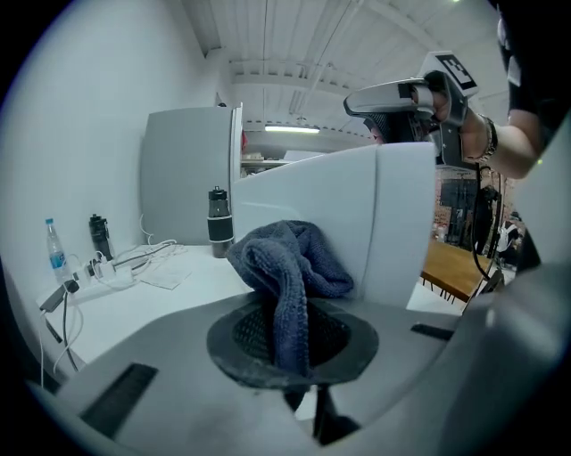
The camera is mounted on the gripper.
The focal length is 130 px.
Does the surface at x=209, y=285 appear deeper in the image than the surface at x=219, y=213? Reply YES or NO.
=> NO.
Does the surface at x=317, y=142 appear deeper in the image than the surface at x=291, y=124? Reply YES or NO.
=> YES.
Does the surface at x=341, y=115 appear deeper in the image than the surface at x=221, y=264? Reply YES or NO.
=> YES.
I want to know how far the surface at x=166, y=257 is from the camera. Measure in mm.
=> Approximately 434 millimeters.
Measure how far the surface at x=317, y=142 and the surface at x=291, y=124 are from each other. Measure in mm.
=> Approximately 903 millimeters.
